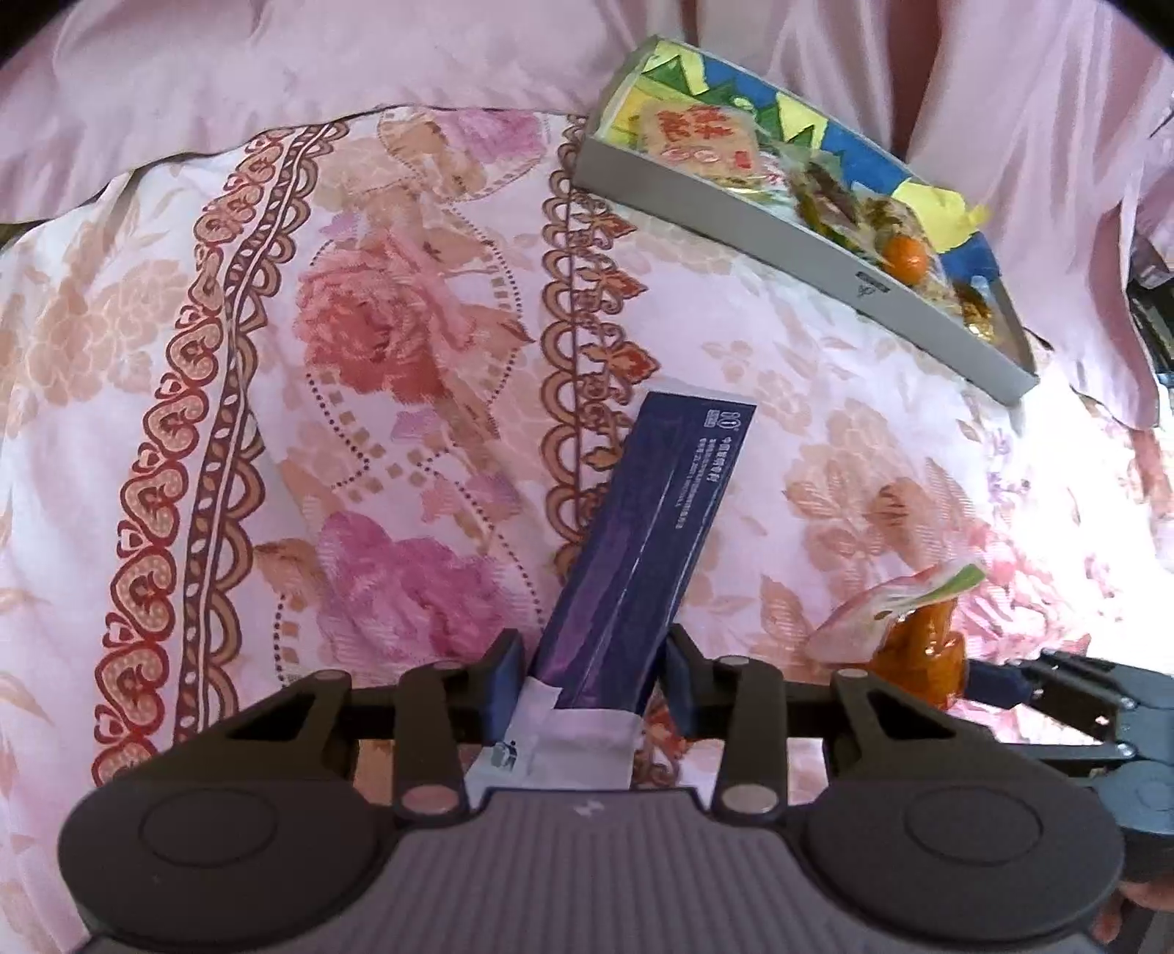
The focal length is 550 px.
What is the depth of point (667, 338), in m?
0.241
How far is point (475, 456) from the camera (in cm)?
19.4
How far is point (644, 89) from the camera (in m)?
0.342
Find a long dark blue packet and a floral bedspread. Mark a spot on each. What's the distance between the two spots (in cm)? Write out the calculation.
Long dark blue packet: pixel (613, 614), depth ≈ 14.3 cm
Floral bedspread: pixel (323, 385), depth ≈ 18.4 cm
Offset across the image ≈ 13.0 cm
Depth offset = 18.4 − 14.3 = 4.1 cm
Distance = √(offset across the image² + depth offset²) = √(13.0² + 4.1²) = 13.6 cm
